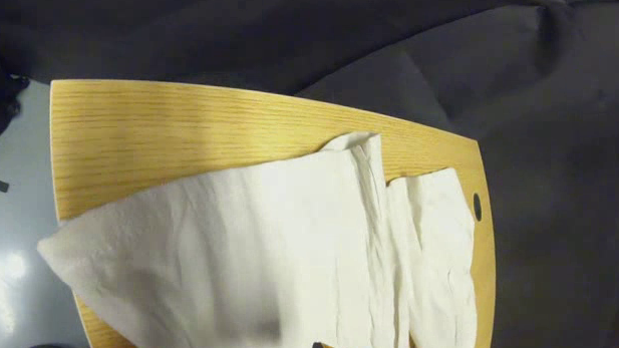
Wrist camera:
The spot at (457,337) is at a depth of 37 cm.
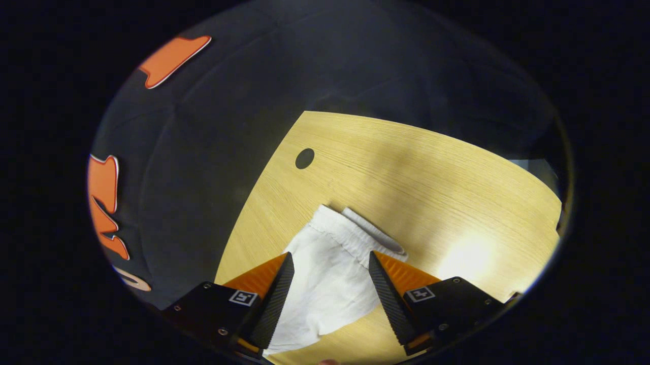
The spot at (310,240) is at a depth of 26 cm.
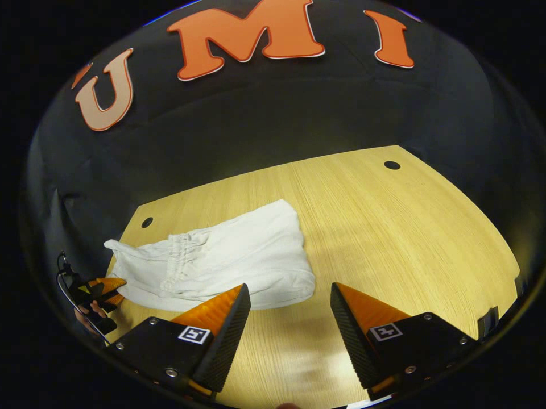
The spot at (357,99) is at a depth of 42 cm.
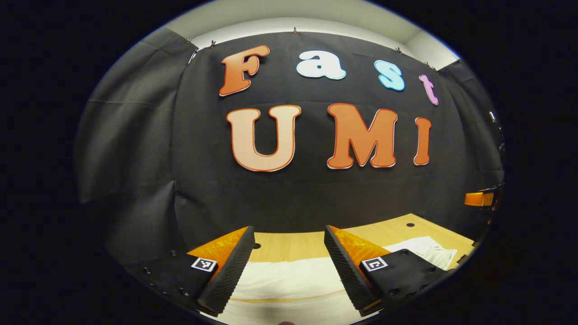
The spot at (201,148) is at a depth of 61 cm.
